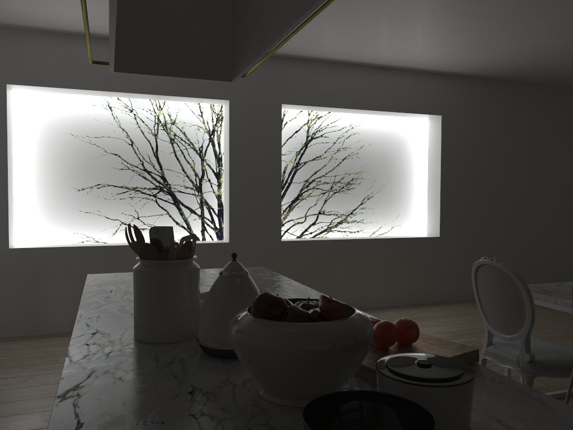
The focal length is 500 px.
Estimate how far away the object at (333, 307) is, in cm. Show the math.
Endpoints: (318, 299), (350, 314)
Actual span ≈ 6.4 cm
Span in the image = √((350 - 318)² + (314 - 299)²) = 35 px
Depth = focal length · actual span / span in the image = 500 · 6.4 / 35 = 91.4 cm
